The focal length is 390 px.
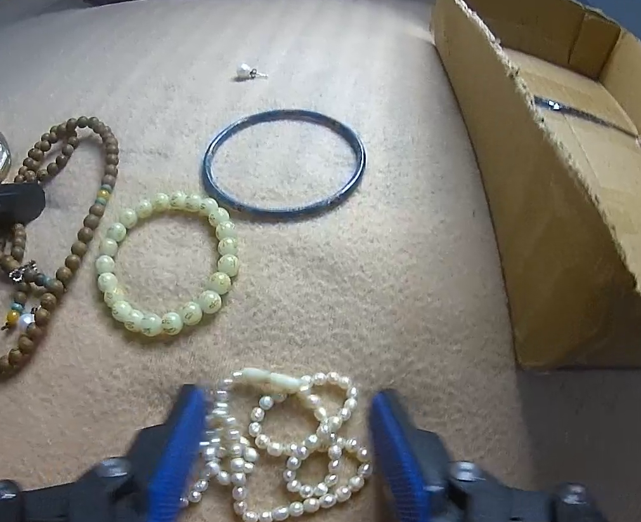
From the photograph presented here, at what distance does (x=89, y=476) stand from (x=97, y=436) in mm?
53

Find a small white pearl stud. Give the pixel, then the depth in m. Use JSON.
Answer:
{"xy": [245, 72], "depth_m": 0.207}

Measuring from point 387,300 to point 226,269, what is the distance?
0.059 m

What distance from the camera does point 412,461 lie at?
77mm

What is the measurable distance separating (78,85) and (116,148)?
100 millimetres

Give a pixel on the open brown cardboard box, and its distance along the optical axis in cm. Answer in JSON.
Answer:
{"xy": [597, 168], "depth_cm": 18.0}

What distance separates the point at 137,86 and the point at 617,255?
24.9 cm

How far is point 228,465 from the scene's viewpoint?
0.105m

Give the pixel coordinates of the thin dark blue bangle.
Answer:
(283, 162)

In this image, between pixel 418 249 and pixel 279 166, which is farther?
pixel 279 166

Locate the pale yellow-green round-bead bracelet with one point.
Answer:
(166, 263)

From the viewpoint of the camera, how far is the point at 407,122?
0.623 feet

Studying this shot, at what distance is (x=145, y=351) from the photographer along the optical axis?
12.3 cm

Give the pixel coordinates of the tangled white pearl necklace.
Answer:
(293, 441)

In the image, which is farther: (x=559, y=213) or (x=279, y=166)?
(x=279, y=166)

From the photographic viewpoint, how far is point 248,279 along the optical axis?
139 millimetres

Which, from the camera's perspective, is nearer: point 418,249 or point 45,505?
point 45,505

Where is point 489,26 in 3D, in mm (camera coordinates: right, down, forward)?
(132, -179, 238)

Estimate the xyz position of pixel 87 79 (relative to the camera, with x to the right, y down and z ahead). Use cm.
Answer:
(-15.8, -13.1, 21.6)

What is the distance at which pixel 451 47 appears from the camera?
187 millimetres

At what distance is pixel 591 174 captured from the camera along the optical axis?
0.176m

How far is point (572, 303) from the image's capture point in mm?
90
